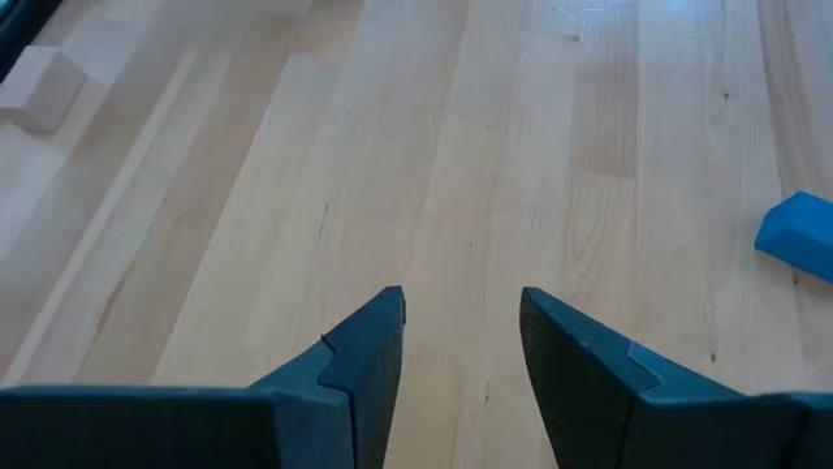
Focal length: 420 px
Which direction, right or left in the image, do you nudge the tan block @ x=44, y=80 to move it farther from the blue block @ x=797, y=228?
left
If the tan block @ x=44, y=80 were nudged slightly leftward in the image, would it get farther sideways from the blue block @ x=797, y=228?
yes
If the picture were mirrored top-to-bottom, would the tan block @ x=44, y=80 then sit nearer the bottom edge than the blue block @ x=797, y=228?
yes
